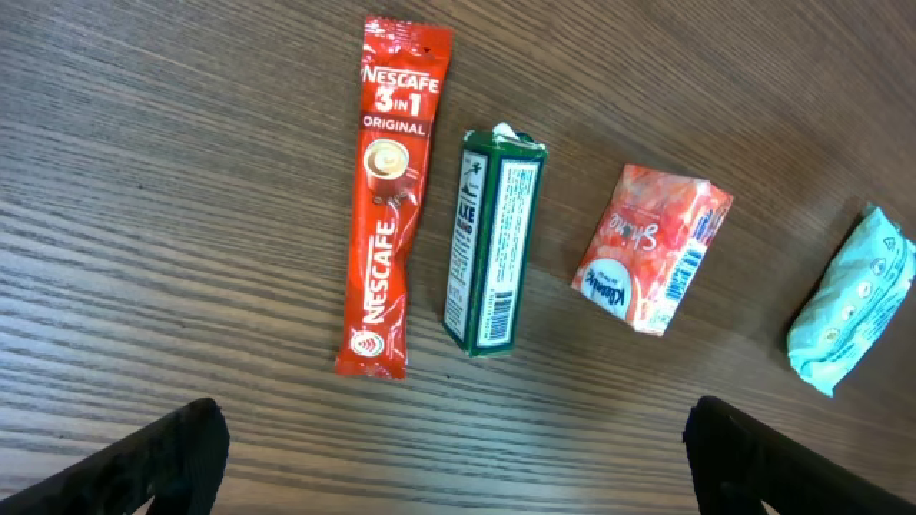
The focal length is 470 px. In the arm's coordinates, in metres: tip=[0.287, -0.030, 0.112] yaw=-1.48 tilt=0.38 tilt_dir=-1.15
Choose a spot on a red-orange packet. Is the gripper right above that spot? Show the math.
Red-orange packet: at (405, 47)
Where the gripper would land: (361, 253)
Error right in the image: about 0.021 m
Error up in the image: about 0.081 m
Image right, in the arm's axes = (cos(yaw), sin(yaw)) = (cos(-1.48), sin(-1.48)) = (0.091, -0.996)
Image up, in the arm's axes = (-sin(yaw), cos(yaw)) = (0.996, 0.091)
Move = error right * image right + error up * image up = 0.021 * (0.091, -0.996) + 0.081 * (0.996, 0.091) = (0.083, -0.014) m
Target = tip + move = (0.287, -0.030) + (0.083, -0.014) = (0.370, -0.044) m
Distance to move = sqrt(0.083^2 + (-0.014)^2) = 0.084 m
Lined up (within 0.02 m)? 0.084 >= 0.02, so no
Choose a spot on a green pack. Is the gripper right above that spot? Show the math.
Green pack: at (504, 156)
Where the gripper would land: (361, 253)
Error right in the image: about 0.054 m
Error up in the image: about 0.041 m
Image right, in the arm's axes = (cos(yaw), sin(yaw)) = (cos(-1.48), sin(-1.48)) = (0.091, -0.996)
Image up, in the arm's axes = (-sin(yaw), cos(yaw)) = (0.996, 0.091)
Move = error right * image right + error up * image up = 0.054 * (0.091, -0.996) + 0.041 * (0.996, 0.091) = (0.046, -0.050) m
Target = tip + move = (0.287, -0.030) + (0.046, -0.050) = (0.333, -0.080) m
Distance to move = sqrt(0.046^2 + (-0.050)^2) = 0.068 m
Lined up (within 0.02 m)? 0.068 >= 0.02, so no
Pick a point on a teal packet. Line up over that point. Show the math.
Teal packet: at (840, 322)
Where the gripper would land: (361, 253)
Error right in the image: about 0.333 m
Error up in the image: about -0.086 m
Image right, in the arm's axes = (cos(yaw), sin(yaw)) = (cos(-1.48), sin(-1.48)) = (0.091, -0.996)
Image up, in the arm's axes = (-sin(yaw), cos(yaw)) = (0.996, 0.091)
Move = error right * image right + error up * image up = 0.333 * (0.091, -0.996) + (-0.086) * (0.996, 0.091) = (-0.055, -0.339) m
Target = tip + move = (0.287, -0.030) + (-0.055, -0.339) = (0.232, -0.369) m
Distance to move = sqrt((-0.055)^2 + (-0.339)^2) = 0.343 m
Lined up before moving (within 0.02 m)? 0.343 >= 0.02, so no
